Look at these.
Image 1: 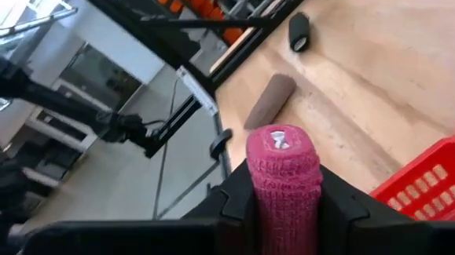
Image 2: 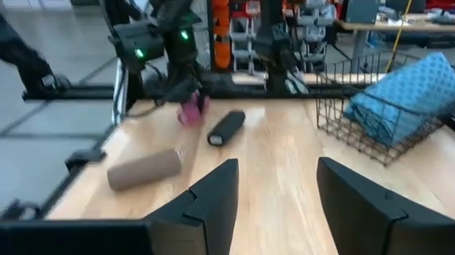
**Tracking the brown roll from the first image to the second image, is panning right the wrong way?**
Yes.

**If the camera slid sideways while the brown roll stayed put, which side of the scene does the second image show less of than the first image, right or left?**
Left.

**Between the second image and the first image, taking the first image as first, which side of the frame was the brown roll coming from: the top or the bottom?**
The top.

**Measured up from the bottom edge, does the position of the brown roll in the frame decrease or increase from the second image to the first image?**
Increase.

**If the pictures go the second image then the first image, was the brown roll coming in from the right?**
No.

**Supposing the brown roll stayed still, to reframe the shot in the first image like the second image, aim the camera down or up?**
Up.

